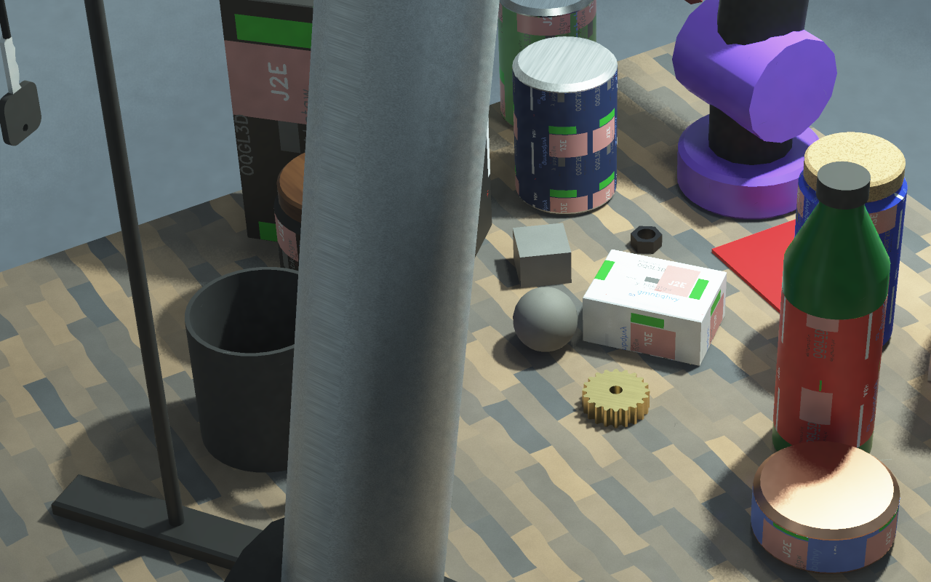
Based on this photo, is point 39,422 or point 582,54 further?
point 582,54

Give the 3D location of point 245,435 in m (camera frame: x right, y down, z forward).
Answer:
(-0.135, 0.089, 1.296)

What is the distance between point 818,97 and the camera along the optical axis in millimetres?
1483

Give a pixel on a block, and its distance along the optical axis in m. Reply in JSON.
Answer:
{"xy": [542, 255], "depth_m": 1.443}

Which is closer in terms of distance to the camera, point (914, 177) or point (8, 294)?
point (8, 294)

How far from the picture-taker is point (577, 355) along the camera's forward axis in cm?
139.5

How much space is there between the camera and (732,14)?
1.451m

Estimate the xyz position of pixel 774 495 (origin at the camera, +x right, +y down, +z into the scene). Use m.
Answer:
(0.180, 0.119, 1.226)

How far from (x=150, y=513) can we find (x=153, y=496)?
0.031 meters

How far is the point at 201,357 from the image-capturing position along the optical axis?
1277mm

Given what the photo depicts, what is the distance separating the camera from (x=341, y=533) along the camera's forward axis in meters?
0.942

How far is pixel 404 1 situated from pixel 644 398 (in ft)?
1.813

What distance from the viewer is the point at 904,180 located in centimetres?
133.2

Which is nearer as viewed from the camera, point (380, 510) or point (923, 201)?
point (380, 510)

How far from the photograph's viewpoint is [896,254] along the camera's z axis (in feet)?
4.409

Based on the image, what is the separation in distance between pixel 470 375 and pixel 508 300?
8.5 cm

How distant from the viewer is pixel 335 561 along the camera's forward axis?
949mm

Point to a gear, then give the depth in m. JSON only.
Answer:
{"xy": [615, 398], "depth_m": 1.336}

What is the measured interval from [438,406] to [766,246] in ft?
1.982
